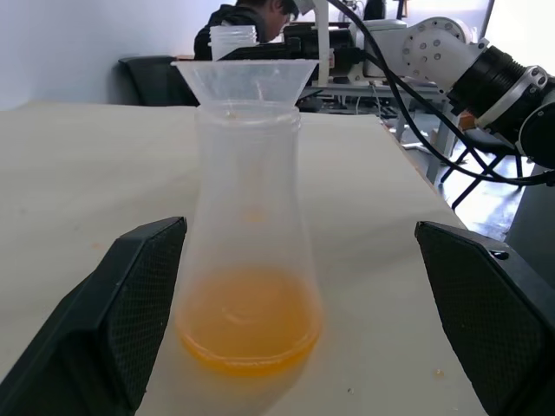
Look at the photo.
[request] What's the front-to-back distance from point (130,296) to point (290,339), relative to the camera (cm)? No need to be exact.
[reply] 13 centimetres
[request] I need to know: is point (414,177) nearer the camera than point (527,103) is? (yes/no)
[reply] No
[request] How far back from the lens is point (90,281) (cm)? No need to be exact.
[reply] 6 centimetres
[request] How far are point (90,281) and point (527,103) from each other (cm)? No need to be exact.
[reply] 35 centimetres
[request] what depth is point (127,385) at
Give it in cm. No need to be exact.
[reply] 6 centimetres
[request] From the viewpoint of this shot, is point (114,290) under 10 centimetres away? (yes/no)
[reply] Yes
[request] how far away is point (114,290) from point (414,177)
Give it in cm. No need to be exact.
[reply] 45 centimetres
